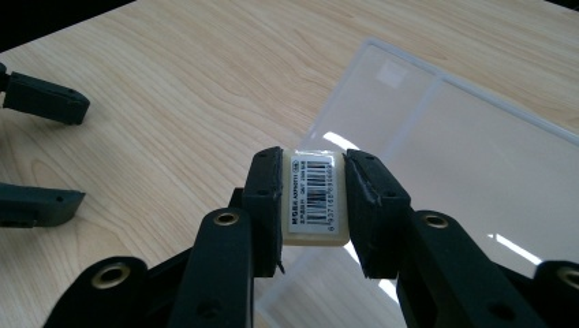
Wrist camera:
> Does the barcode label stretch wider than 3 centimeters?
[A] Yes
[B] No
[B] No
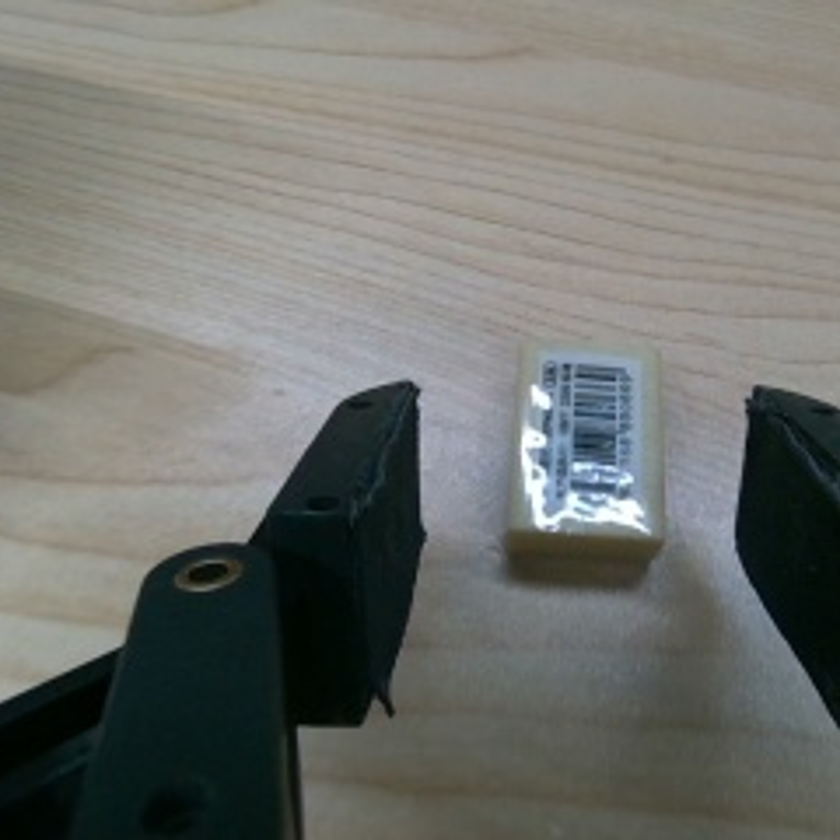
> Does the small pale eraser stretch wider than 0.9 centimeters?
[A] Yes
[B] No
[A] Yes
